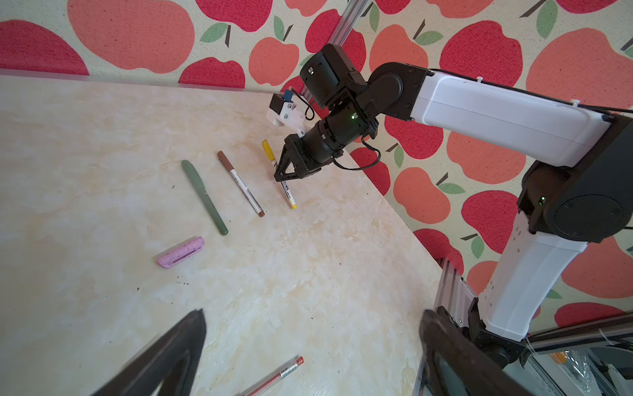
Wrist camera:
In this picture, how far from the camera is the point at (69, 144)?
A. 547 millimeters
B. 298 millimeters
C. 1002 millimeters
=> B
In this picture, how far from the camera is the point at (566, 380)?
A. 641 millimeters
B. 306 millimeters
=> A
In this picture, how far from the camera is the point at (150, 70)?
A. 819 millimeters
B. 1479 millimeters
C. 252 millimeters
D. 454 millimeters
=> D
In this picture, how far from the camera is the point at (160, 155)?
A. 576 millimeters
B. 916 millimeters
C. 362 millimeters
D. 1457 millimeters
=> C
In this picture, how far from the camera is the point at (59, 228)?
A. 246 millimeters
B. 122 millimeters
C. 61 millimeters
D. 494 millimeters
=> A
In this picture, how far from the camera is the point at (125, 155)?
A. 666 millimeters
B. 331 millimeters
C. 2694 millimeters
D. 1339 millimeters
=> B
